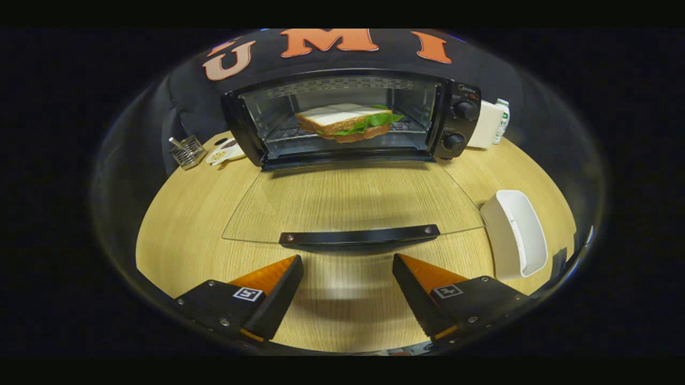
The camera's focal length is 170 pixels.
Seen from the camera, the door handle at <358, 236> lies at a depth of 181 mm.
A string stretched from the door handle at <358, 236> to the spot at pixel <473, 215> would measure 179 mm.
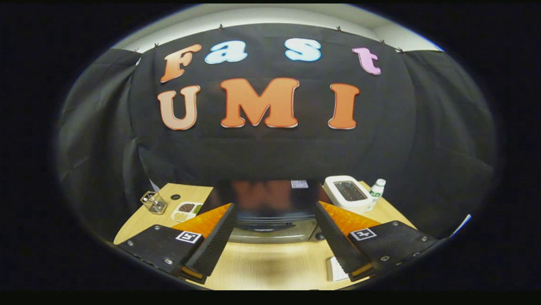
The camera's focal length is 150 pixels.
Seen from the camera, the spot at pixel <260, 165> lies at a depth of 685 mm.
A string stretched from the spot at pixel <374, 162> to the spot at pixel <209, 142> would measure 870 mm.
